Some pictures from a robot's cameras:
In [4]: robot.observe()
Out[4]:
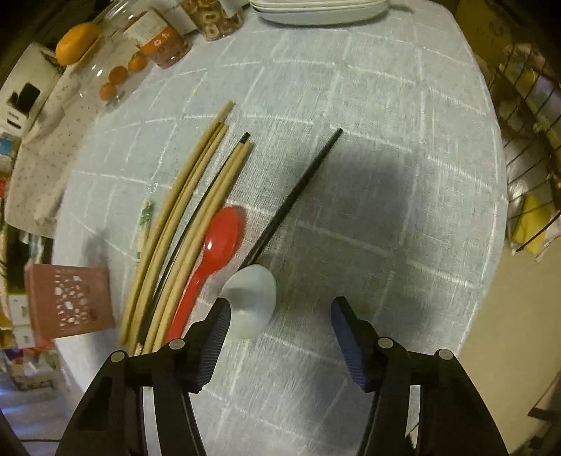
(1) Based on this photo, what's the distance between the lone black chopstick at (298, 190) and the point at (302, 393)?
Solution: 5.3 in.
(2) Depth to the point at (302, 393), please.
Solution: 4.7 in.
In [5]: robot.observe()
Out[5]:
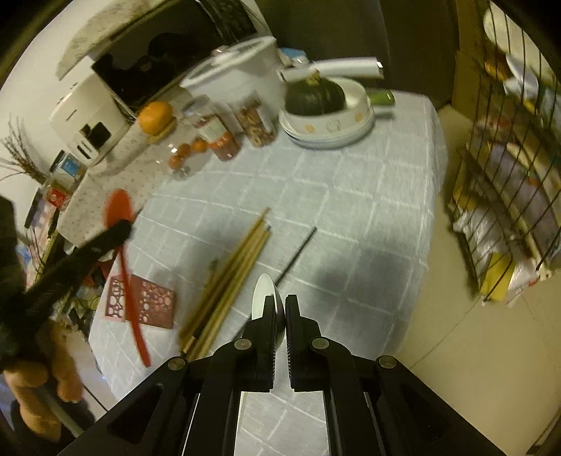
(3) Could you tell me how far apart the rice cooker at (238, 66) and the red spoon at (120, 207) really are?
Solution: 13.1 in.
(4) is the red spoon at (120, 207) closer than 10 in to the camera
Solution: Yes.
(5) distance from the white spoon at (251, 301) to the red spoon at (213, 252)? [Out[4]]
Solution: 1.6 in.
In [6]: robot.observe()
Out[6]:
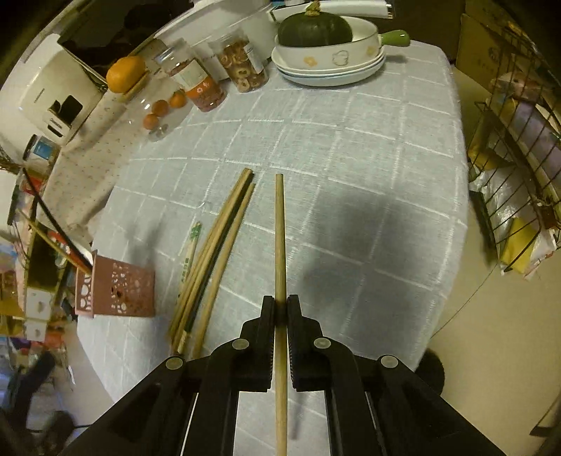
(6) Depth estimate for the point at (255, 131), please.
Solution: 10.2 in.
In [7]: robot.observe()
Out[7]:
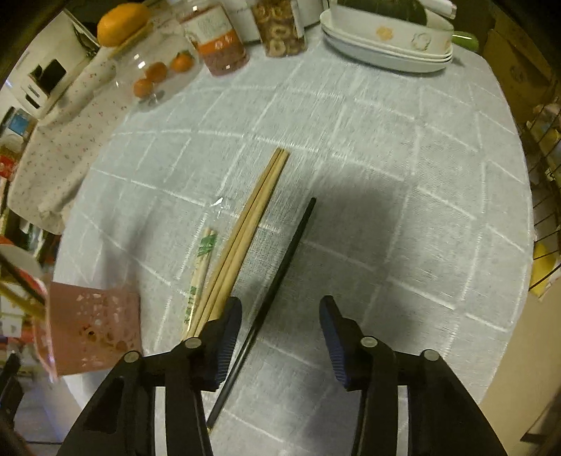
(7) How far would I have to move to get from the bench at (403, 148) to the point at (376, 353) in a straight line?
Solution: 6.0 in.
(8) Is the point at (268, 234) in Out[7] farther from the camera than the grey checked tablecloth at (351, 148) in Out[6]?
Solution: No.
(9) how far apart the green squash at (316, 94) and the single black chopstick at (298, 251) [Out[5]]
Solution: 9.4 in.
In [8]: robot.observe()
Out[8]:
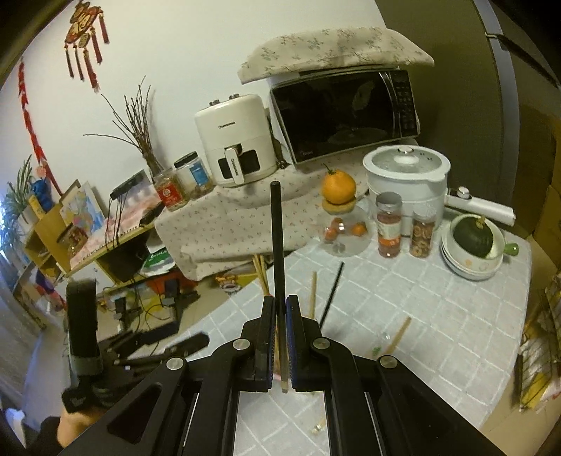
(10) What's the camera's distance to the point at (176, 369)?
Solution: 2.5 in.
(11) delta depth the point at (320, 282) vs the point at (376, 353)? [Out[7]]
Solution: 2.6 in.
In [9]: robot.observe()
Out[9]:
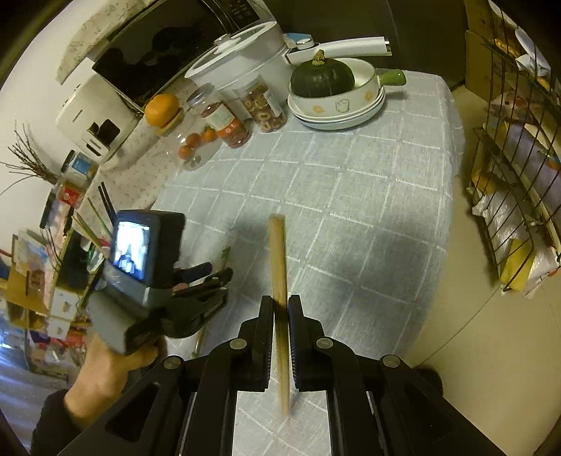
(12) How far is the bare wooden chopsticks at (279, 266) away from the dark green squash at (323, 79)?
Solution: 11.1 in.
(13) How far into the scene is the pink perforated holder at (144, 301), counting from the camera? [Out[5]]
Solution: 10.4 in.
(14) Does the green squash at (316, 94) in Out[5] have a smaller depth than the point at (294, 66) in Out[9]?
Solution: Yes.
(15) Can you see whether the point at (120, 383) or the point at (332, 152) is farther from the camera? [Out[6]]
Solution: The point at (120, 383).
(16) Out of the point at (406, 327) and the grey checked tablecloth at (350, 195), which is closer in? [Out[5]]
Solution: The point at (406, 327).
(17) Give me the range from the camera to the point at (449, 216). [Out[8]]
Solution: 19.2 in.
